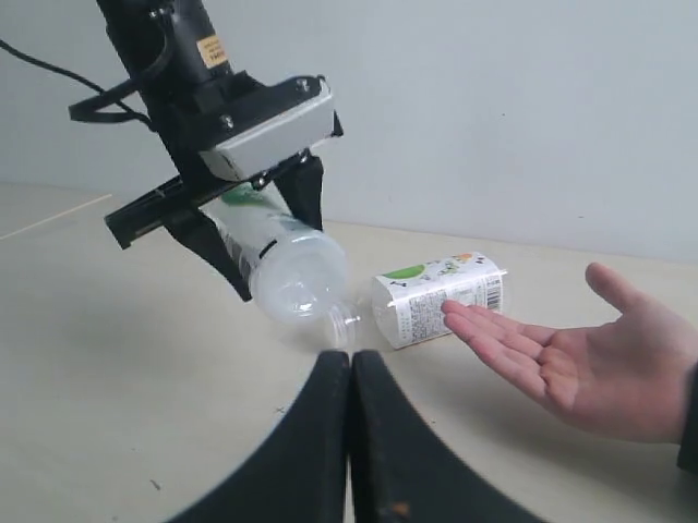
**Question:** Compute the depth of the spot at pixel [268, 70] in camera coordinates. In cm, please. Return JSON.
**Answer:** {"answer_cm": 78.0}

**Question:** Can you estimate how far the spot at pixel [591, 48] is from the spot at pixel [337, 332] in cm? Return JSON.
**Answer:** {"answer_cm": 40.2}

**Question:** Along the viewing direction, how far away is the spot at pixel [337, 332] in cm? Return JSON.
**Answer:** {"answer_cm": 49.4}

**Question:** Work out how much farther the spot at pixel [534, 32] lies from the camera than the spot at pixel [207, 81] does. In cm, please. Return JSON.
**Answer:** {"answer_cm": 30.5}

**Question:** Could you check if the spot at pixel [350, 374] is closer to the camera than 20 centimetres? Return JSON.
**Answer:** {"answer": true}

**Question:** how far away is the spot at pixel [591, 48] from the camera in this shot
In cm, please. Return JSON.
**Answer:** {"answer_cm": 57.4}

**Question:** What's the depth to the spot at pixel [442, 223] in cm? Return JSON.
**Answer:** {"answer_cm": 75.8}

